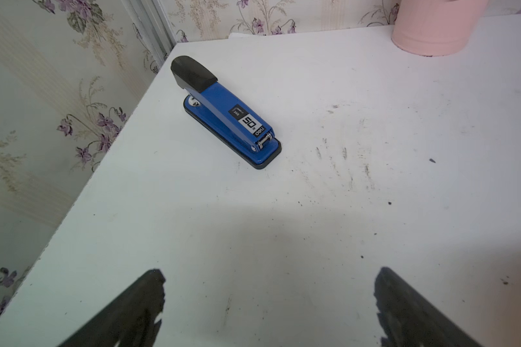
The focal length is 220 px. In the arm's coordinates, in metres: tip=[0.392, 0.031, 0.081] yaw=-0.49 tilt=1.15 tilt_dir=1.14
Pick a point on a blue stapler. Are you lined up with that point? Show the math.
Blue stapler: at (227, 111)
Where the gripper would land if lowered straight down: (284, 302)
Offset right in the picture: about -0.044 m
Offset up in the picture: about 0.144 m
Picture right, in the arm's axes = (cos(yaw), sin(yaw)) = (cos(-0.49), sin(-0.49)) = (0.882, -0.471)
Picture up, in the arm's axes = (-sin(yaw), cos(yaw)) = (0.471, 0.882)
Move = offset right * picture right + offset up * picture up = -0.044 * (0.882, -0.471) + 0.144 * (0.471, 0.882) = (0.029, 0.148) m
Target = tip + move = (0.392, 0.031) + (0.029, 0.148) = (0.421, 0.179) m
Distance to move = sqrt(0.029^2 + 0.148^2) = 0.151 m
Lined up (within 0.02 m)? 0.151 >= 0.02, so no
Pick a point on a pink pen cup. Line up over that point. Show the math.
Pink pen cup: at (439, 14)
Where the gripper would land if lowered straight down: (284, 302)
Offset right in the picture: about 0.193 m
Offset up in the picture: about 0.249 m
Picture right, in the arm's axes = (cos(yaw), sin(yaw)) = (cos(-0.49), sin(-0.49)) = (0.882, -0.471)
Picture up, in the arm's axes = (-sin(yaw), cos(yaw)) = (0.471, 0.882)
Move = offset right * picture right + offset up * picture up = 0.193 * (0.882, -0.471) + 0.249 * (0.471, 0.882) = (0.288, 0.129) m
Target = tip + move = (0.392, 0.031) + (0.288, 0.129) = (0.680, 0.160) m
Distance to move = sqrt(0.288^2 + 0.129^2) = 0.316 m
Lined up before moving (within 0.02 m)? 0.316 >= 0.02, so no
